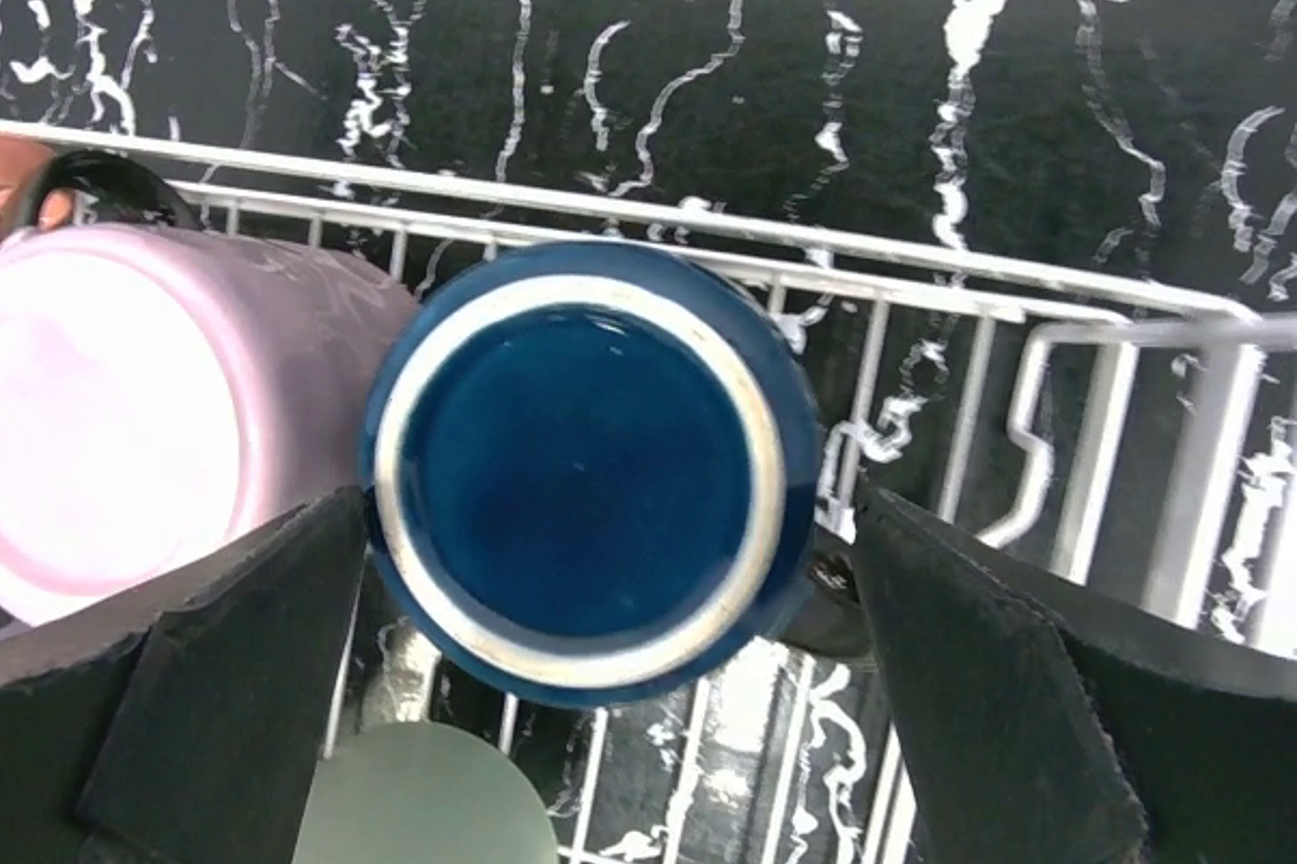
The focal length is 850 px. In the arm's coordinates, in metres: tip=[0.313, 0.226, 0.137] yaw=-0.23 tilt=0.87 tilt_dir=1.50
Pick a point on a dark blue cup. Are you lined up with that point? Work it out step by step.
Dark blue cup: at (591, 455)
Spot straight below the gripper: (606, 509)
Offset right in the picture ≈ -0.002 m
Offset up in the picture ≈ 0.010 m
Picture right, in the arm's axes = (cos(yaw), sin(yaw)) = (cos(-0.23), sin(-0.23)) = (0.974, -0.228)
Picture up, in the arm's axes = (-sin(yaw), cos(yaw)) = (0.228, 0.974)
Move = offset right × picture right + offset up × picture up = -0.002 × (0.974, -0.228) + 0.010 × (0.228, 0.974) = (0.000, 0.010) m
New position = tip + move = (0.313, 0.226) + (0.000, 0.010) = (0.313, 0.236) m
Distance to move = √(0.000² + 0.010²) = 0.010 m
Lined up (within 0.02 m)? 0.010 < 0.02, so yes
